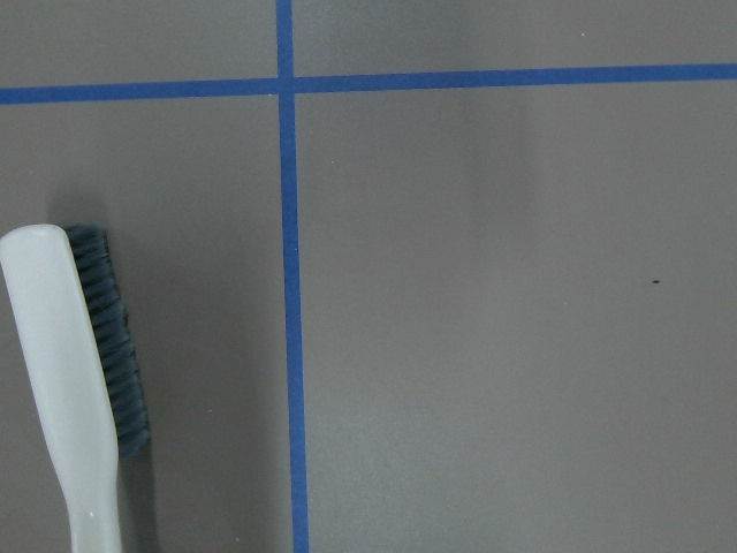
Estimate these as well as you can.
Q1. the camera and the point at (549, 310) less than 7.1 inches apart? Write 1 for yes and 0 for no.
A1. 0

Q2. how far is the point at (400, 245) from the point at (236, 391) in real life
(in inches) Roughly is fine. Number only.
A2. 5

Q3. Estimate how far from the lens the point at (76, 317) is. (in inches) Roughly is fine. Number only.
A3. 12

